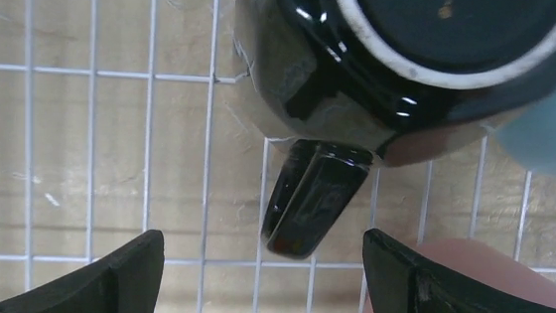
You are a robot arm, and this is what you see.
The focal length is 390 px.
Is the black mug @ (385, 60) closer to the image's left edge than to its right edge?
no
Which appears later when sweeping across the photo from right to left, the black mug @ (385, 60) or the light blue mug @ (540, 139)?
the black mug
